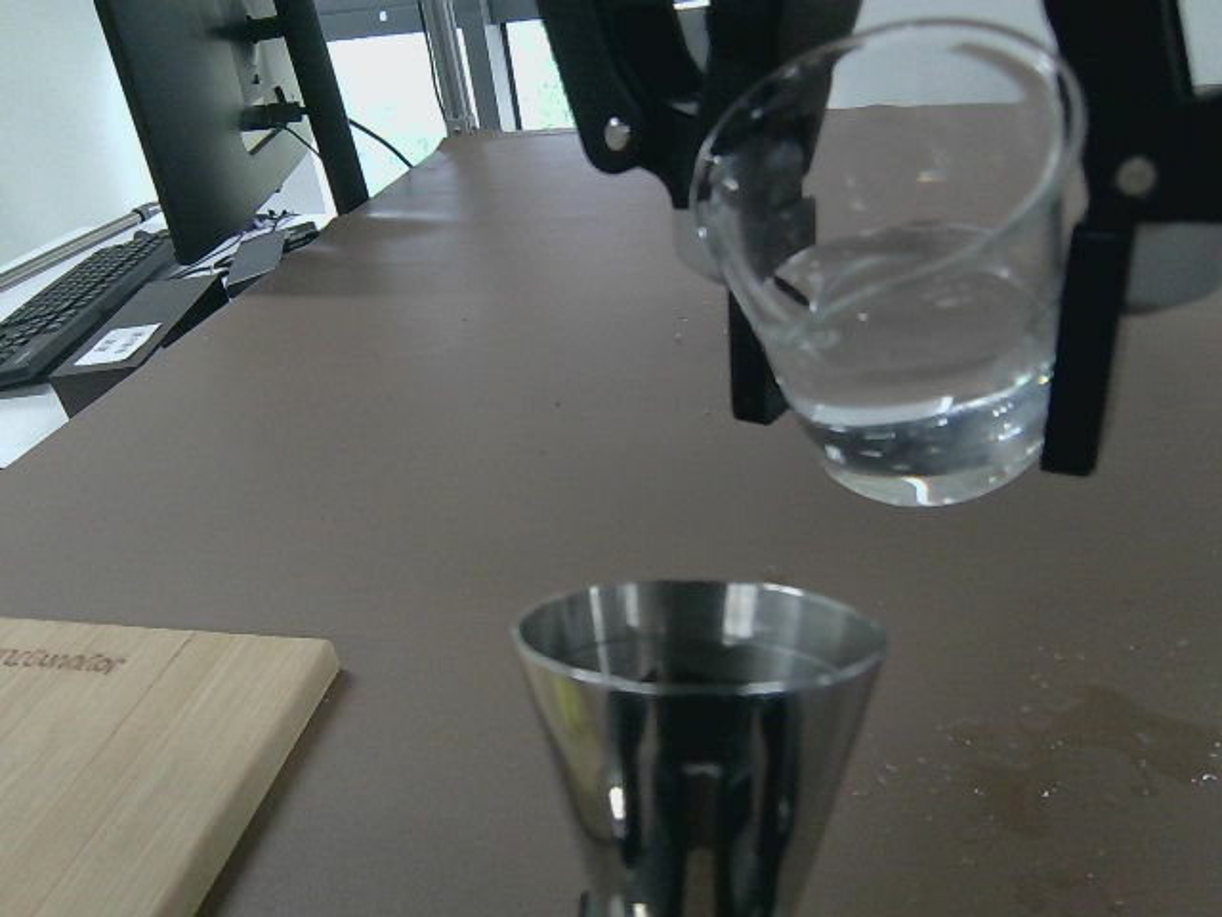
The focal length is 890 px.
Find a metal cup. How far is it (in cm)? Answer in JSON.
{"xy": [701, 705], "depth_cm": 9.4}
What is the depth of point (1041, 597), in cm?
36.7
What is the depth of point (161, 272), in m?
1.183
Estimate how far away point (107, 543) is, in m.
0.477
